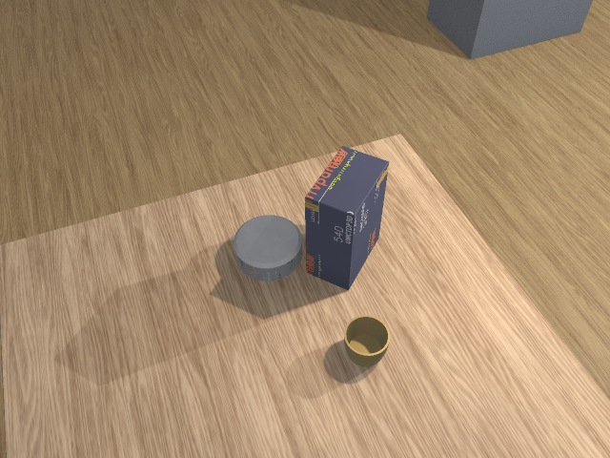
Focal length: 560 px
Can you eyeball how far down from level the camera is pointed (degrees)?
49°
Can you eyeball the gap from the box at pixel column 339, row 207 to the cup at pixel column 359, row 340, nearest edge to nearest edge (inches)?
2.2 in
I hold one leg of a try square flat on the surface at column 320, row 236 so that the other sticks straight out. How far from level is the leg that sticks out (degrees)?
0°
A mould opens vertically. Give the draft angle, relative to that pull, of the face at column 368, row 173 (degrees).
90°
